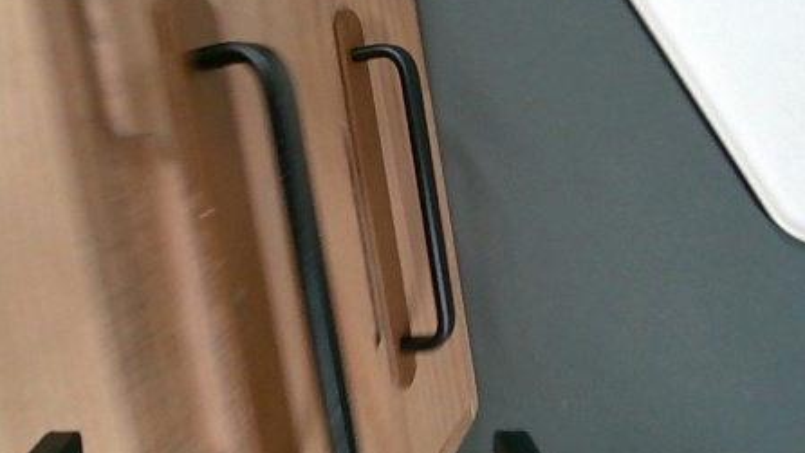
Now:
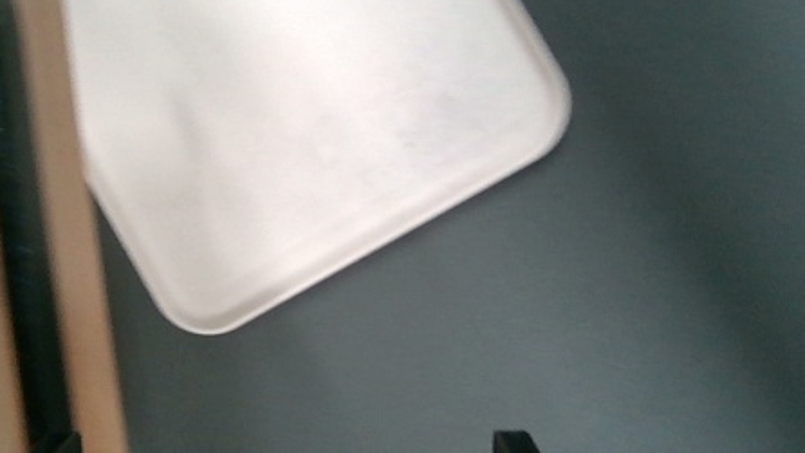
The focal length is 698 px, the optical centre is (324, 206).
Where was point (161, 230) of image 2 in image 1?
[774, 134]
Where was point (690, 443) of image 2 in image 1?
out of view
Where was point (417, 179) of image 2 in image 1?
out of view
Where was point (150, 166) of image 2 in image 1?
[764, 65]
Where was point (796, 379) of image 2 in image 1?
out of view
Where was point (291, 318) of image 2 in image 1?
out of view
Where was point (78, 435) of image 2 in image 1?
on the gripper
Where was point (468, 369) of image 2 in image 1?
out of view
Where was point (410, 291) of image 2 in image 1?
out of view
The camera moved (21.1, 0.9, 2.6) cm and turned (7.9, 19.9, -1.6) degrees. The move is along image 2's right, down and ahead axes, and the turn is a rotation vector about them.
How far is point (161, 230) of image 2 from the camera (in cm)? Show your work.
In image 1: (774, 134)
Lens distortion: small
With the camera's turn undone = (774, 134) rotated by (-7.9, -19.9, 1.6) degrees = (483, 242)
Shift in x = 483 - 161 = 322 px
Pixels from centre = 483 - 324 = 159 px
Depth = (focal length × move right - pixels from centre × move ahead) / shift = (698 × 21.1 - 159 × 2.6) / 322 = (14727.8 - 413.4) / 322 = 14314.4 / 322 = 44.5 cm
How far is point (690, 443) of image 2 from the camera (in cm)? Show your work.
In image 1: out of view, so can't triangulate
Estimated depth ≈ 39.4 cm
